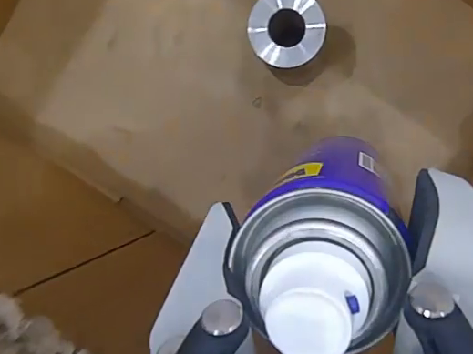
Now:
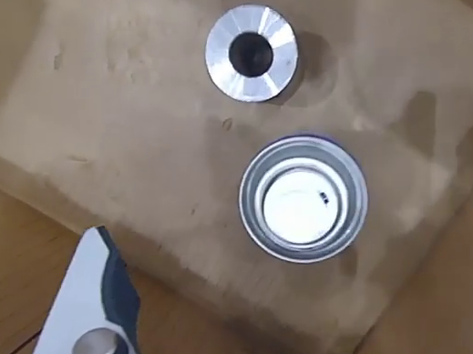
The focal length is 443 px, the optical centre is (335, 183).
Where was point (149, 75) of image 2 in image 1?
[190, 57]
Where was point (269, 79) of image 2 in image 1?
[302, 47]
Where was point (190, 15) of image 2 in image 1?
[229, 8]
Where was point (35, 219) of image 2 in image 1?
[76, 184]
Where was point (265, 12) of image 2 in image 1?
out of view
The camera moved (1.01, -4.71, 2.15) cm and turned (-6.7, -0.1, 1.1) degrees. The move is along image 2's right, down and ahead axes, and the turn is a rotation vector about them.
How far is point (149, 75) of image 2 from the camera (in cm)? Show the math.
Same point in image 1: (190, 57)
Lens distortion: small
With the camera's turn undone = (190, 57) rotated by (6.7, 0.1, -1.1) degrees = (182, 2)
Parallax in y = 2 - 75 = -73 px
Pixels from centre = 2 - 183 = -181 px
Depth = (focal length · move down - pixels from centre · move ahead) / parallax = (443 · (-4.71) - (-181) · 2.15) / (-73) = (-2086.53 - (-389.15)) / (-73) = -1697.38 / (-73) = 23.3 cm
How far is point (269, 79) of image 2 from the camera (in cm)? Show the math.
Same point in image 1: (302, 47)
Lens distortion: small
With the camera's turn undone = (302, 47) rotated by (6.7, 0.1, -1.1) degrees = (298, -11)
Parallax in y = -11 - 79 = -90 px
Pixels from centre = -11 - 183 = -194 px
Depth = (focal length · move down - pixels from centre · move ahead) / parallax = (443 · (-4.71) - (-194) · 2.15) / (-90) = (-2086.53 - (-417.1)) / (-90) = -1669.43 / (-90) = 18.5 cm
